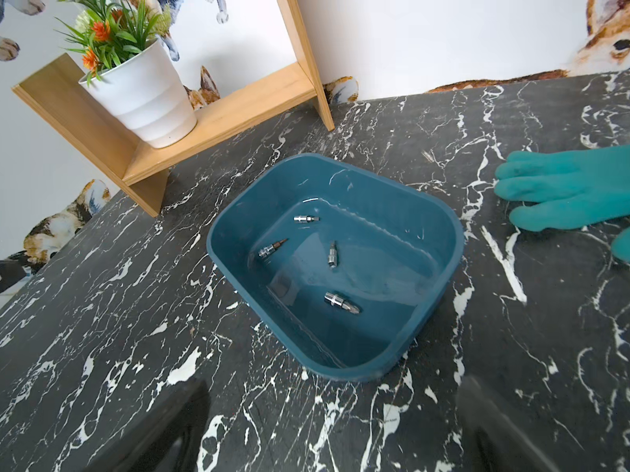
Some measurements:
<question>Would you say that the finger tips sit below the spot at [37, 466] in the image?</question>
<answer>no</answer>
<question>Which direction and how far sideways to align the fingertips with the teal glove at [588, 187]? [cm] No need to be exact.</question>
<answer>23 cm right</answer>
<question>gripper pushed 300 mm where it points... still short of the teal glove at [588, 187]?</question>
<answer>no</answer>
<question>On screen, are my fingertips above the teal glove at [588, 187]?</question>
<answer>no</answer>
